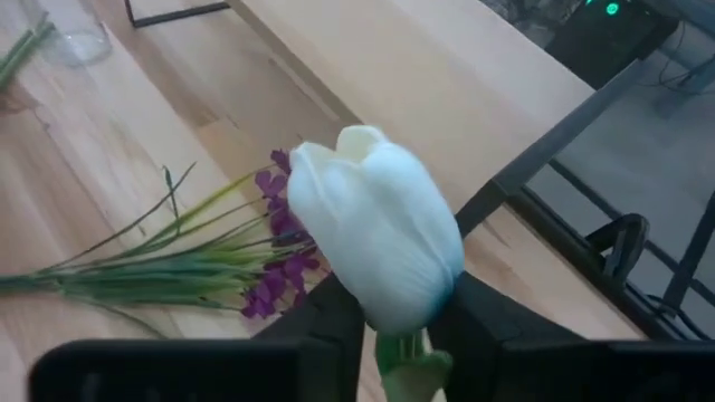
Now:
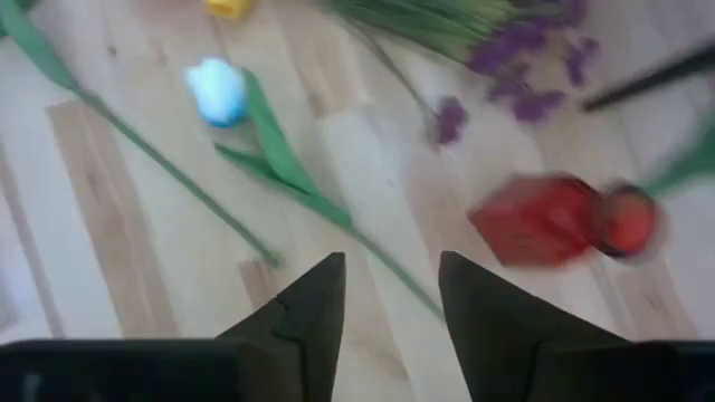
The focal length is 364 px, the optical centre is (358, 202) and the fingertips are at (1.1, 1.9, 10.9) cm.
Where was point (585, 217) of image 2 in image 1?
out of view
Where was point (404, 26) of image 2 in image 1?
[170, 293]
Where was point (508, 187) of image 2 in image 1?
out of view
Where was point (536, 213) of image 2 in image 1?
out of view
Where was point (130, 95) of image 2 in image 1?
out of view
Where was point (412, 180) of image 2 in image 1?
out of view
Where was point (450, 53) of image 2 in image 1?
[224, 304]
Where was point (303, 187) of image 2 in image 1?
out of view
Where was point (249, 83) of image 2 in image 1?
out of view
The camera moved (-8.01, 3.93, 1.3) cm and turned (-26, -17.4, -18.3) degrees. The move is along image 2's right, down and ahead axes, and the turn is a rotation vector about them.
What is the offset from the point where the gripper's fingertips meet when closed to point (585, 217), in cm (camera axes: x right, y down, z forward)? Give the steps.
In image 1: out of view, so can't triangulate
Depth ≈ 17.0 cm
Right of the camera = (x - centre x) · depth / focal length = (585 - 358) · 17.0 / 364 = 10.6 cm
Down from the camera = (y - centre y) · depth / focal length = (217 - 202) · 17.0 / 364 = 0.7 cm
Offset = (right, down, depth) - fingertips = (10.6, 0.7, 17.0) - (1.1, 1.9, 10.9) = (9.5, -1.2, 6.1) cm
Would closing now pinch that exact spot? no
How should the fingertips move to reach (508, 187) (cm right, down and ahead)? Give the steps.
In image 1: out of view, so can't triangulate
Depth ≈ 26.5 cm
Right of the camera = (x - centre x) · depth / focal length = (508 - 358) · 26.5 / 364 = 10.9 cm
Down from the camera = (y - centre y) · depth / focal length = (187 - 202) · 26.5 / 364 = -1.1 cm
Offset = (right, down, depth) - fingertips = (10.9, -1.1, 26.5) - (1.1, 1.9, 10.9) = (9.8, -3.0, 15.6) cm
Would closing now pinch that exact spot? no
